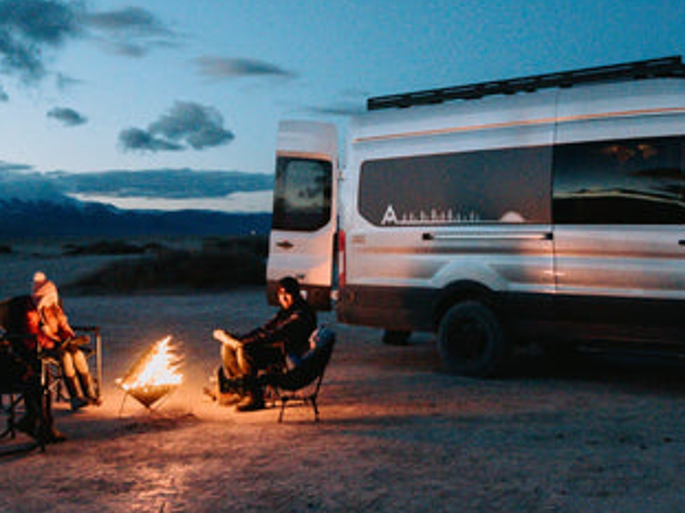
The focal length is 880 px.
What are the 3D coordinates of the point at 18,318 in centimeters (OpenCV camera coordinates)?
(-261, 49, 714)

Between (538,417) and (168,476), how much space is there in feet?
11.0

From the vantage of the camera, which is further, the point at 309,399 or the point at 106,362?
the point at 106,362

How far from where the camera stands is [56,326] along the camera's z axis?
7.87 m

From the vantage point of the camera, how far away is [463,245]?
31.9 feet

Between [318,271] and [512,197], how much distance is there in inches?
109

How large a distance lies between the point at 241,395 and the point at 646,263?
4.04m

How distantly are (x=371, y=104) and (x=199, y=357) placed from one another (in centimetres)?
404

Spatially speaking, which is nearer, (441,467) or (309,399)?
(441,467)

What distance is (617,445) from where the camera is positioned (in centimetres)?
659

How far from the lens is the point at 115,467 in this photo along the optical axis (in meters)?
6.20

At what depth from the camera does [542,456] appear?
6.28m

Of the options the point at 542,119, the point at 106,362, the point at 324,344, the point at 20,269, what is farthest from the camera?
the point at 20,269

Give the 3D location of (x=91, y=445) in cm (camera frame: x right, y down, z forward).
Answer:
(-194, 146, 689)

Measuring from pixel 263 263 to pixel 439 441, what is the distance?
22464mm

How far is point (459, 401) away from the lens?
842 centimetres

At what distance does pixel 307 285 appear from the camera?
11.0m

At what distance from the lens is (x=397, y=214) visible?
10294mm

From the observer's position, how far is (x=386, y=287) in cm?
1037

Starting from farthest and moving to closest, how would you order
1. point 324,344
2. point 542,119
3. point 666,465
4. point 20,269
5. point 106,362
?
point 20,269, point 106,362, point 542,119, point 324,344, point 666,465

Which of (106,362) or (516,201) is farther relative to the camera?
(106,362)

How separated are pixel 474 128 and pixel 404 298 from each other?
6.91 feet

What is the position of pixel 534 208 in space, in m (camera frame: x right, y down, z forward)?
(2.00, -0.51, 9.19)
